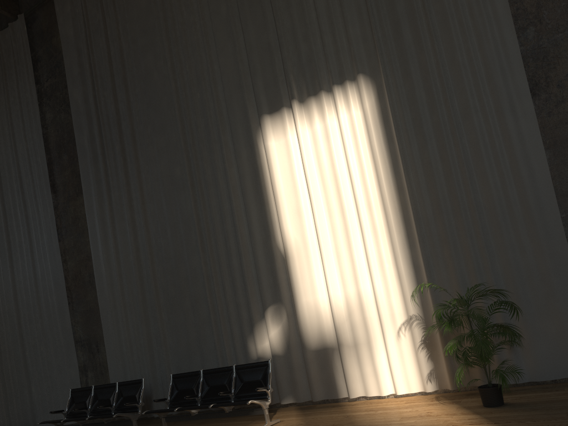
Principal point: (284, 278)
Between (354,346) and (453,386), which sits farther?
(354,346)

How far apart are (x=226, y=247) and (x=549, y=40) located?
5139 millimetres

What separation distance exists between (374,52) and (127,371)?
6.78 metres

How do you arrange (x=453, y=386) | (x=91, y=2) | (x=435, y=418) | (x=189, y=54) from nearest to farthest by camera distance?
(x=435, y=418) < (x=453, y=386) < (x=189, y=54) < (x=91, y=2)

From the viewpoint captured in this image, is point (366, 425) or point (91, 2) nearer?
point (366, 425)

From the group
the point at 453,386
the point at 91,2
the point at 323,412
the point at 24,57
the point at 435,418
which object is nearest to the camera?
the point at 435,418

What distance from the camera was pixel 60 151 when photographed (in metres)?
10.0

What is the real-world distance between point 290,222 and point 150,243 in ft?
9.24

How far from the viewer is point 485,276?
5981 mm

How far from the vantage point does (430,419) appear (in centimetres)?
518

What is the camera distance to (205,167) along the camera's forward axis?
7999mm

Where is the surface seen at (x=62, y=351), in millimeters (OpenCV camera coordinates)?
(-4482, 1477, 9859)

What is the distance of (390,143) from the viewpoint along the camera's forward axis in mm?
6554

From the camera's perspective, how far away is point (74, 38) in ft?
31.1

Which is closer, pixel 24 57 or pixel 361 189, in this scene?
pixel 361 189

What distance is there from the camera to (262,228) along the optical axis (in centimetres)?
752

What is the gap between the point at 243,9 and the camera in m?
7.58

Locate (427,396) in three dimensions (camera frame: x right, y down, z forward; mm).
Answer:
(1884, 1543, 6405)

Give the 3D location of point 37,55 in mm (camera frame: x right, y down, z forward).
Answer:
(-5210, -4726, 10323)

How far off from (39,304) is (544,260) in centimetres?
929

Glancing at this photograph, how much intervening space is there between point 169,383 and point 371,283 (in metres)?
3.99

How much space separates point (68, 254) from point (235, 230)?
426 cm

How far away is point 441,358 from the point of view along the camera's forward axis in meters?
6.26
